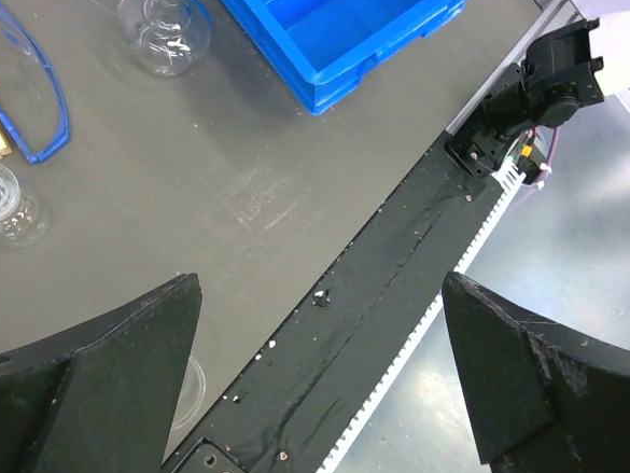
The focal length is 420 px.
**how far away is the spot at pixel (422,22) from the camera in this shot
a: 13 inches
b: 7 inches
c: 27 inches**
a

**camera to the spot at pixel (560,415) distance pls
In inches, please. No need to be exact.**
3 inches

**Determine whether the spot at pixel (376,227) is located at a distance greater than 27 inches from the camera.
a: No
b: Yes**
a

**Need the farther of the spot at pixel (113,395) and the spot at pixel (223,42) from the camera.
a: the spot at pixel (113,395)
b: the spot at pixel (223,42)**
b

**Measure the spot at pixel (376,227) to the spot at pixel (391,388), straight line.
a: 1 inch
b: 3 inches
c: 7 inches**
c

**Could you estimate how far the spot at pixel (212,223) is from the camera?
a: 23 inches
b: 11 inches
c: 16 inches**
c

